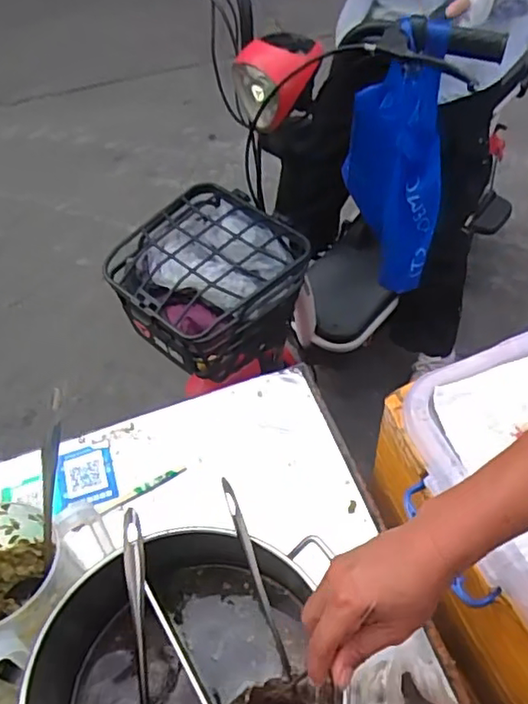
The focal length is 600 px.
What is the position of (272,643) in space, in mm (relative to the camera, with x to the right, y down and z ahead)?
(9, 321, 642)

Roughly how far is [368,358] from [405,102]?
0.907 m

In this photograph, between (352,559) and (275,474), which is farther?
(275,474)

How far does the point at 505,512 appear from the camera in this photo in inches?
16.97

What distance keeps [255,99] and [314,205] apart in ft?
2.133

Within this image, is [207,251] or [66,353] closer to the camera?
[207,251]

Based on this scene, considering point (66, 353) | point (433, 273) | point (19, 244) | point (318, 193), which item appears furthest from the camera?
point (19, 244)

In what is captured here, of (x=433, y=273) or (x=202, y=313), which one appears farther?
(x=433, y=273)

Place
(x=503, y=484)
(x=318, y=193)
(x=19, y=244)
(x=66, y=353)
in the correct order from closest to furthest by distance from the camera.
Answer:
(x=503, y=484)
(x=318, y=193)
(x=66, y=353)
(x=19, y=244)

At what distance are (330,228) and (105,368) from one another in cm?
82.8

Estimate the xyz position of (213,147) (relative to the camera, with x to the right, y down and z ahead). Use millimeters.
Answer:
(-197, -817, 2518)

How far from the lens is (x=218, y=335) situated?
3.440 ft

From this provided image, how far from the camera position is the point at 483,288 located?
73.77 inches

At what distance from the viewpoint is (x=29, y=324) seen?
1.990 metres

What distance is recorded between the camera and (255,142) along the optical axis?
1.114m

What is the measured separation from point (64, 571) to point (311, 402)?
43.2cm

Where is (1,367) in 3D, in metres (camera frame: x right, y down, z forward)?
(-0.820, 0.053, 1.946)

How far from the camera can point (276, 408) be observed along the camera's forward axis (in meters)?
0.921

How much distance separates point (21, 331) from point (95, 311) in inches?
9.43

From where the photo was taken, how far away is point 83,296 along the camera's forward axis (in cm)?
211.0

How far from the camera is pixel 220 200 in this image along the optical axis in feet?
3.886

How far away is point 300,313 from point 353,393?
40.9 cm

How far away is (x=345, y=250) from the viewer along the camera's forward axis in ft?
5.501
